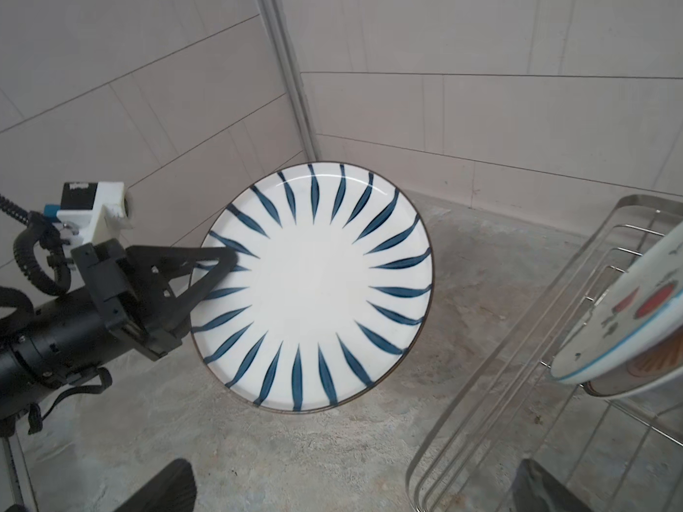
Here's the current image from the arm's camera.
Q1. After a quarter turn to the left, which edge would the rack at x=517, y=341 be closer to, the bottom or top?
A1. top

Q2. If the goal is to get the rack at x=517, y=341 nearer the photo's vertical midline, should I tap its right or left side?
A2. right

